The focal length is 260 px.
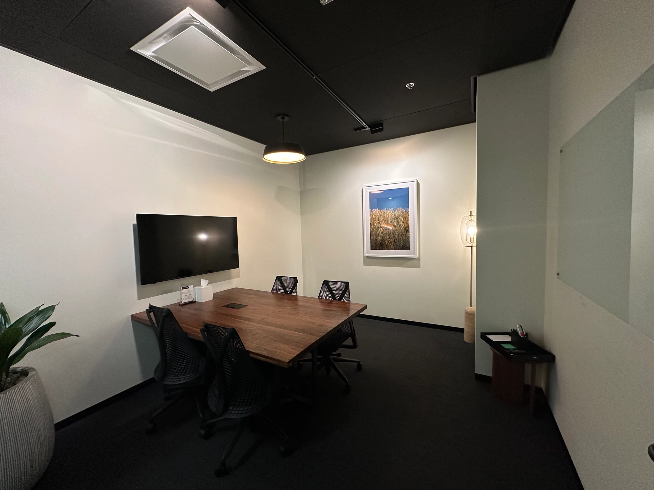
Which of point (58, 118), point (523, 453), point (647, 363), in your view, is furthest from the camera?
point (58, 118)

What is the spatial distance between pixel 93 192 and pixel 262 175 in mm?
2381

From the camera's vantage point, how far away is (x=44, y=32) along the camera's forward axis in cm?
183

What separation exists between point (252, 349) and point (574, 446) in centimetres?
216

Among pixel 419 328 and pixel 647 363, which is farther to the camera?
pixel 419 328

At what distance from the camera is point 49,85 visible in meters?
2.17

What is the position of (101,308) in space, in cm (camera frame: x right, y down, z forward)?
(-217, 61, 246)

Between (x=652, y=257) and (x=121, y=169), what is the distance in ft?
12.3

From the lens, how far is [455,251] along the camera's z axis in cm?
387

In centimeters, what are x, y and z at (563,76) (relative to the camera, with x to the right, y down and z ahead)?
(175, -124, 189)

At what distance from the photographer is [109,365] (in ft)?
8.23

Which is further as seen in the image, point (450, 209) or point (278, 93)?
point (450, 209)

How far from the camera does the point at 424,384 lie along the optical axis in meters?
2.64

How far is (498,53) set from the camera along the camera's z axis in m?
2.16

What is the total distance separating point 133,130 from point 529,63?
3.90 meters

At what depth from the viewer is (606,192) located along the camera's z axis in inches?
48.5

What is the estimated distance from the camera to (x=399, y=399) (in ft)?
7.95

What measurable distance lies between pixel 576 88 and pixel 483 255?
1427 millimetres

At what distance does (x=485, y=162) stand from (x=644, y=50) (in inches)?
60.4

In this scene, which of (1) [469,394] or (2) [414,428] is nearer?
(2) [414,428]

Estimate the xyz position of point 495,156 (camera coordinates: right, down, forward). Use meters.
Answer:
(1.61, -0.84, 2.45)

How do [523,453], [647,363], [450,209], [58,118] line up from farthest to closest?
[450,209] → [58,118] → [523,453] → [647,363]

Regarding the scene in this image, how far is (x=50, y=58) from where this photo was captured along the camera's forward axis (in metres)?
2.11
